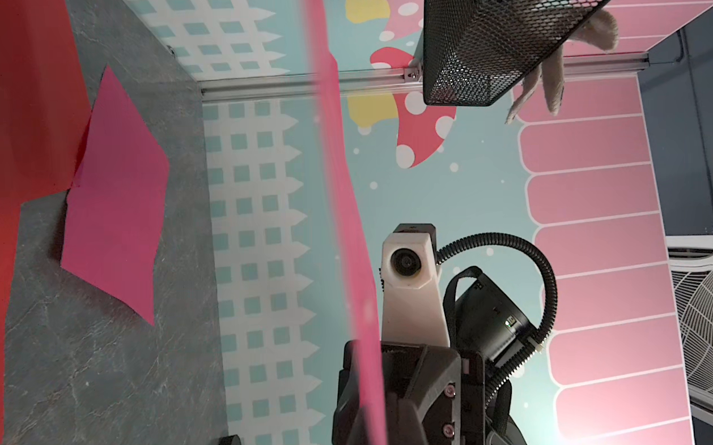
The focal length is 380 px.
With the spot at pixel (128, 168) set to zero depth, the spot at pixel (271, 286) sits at 342 mm.
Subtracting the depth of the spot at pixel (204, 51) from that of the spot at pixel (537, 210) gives 154 mm.
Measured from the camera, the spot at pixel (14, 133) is 269 mm away.
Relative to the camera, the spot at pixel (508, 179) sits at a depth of 787 mm.
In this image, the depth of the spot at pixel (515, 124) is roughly 796 mm.
